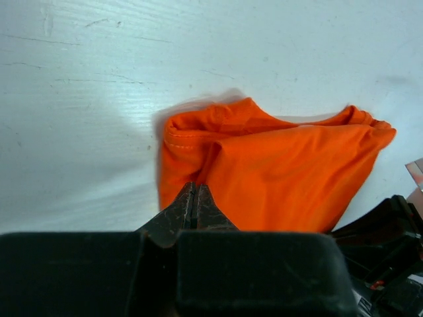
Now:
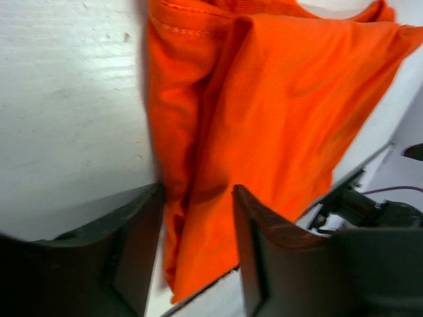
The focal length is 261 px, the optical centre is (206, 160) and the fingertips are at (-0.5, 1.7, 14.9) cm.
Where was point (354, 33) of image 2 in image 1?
[322, 135]
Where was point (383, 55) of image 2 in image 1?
[355, 148]
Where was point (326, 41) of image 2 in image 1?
[293, 144]
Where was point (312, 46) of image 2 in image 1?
[278, 150]
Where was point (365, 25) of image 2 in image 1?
[333, 128]
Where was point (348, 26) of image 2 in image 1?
[316, 131]
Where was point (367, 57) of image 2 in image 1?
[339, 150]
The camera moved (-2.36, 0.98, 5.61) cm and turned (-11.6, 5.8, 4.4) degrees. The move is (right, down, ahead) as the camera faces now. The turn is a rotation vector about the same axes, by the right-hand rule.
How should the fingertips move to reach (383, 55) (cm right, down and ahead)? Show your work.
Same point in image 1: (355, 148)
Lens distortion: small
Corrected for the turn = (355, 148) rotated by (11.6, -5.8, -4.4) degrees = (323, 85)
Shift in x = 323 − 383 = -60 px
Pixels from centre = 323 − 206 = 117 px
Depth = (focal length × move right − pixels from centre × move ahead) ÷ shift = (261 × (-2.36) − 117 × 5.61) ÷ (-60) = (-615.96 − 656.37) ÷ (-60) = -1272.33 ÷ (-60) = 21.2 cm
Right of the camera ≈ 14.6 cm
Down from the camera ≈ -8.8 cm
From the fingertips = (right, down, depth) − fingertips = (14.6, -8.8, 21.2) − (-0.5, 1.7, 14.9) = (15.1, -10.5, 6.3) cm
Between the fingers? no
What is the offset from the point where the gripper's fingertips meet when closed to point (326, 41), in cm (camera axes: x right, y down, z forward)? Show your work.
Same point in image 1: (293, 144)
Lens distortion: small
Corrected for the turn = (293, 144) rotated by (11.6, -5.8, -4.4) degrees = (263, 85)
Shift in x = 263 − 326 = -63 px
Pixels from centre = 263 − 206 = 57 px
Depth = (focal length × move right − pixels from centre × move ahead) ÷ shift = (261 × (-2.36) − 57 × 5.61) ÷ (-63) = (-615.96 − 319.77) ÷ (-63) = -935.73 ÷ (-63) = 14.9 cm
Right of the camera = (x − centre x) × depth ÷ focal length = (326 − 206) × 14.9 ÷ 261 = 6.9 cm
Down from the camera = (y − centre y) × depth ÷ focal length = (41 − 160) × 14.9 ÷ 261 = -6.8 cm
From the fingertips = (right, down, depth) − fingertips = (6.9, -6.8, 14.9) − (-0.5, 1.7, 14.9) = (7.4, -8.5, 0.0) cm
Between the fingers? no
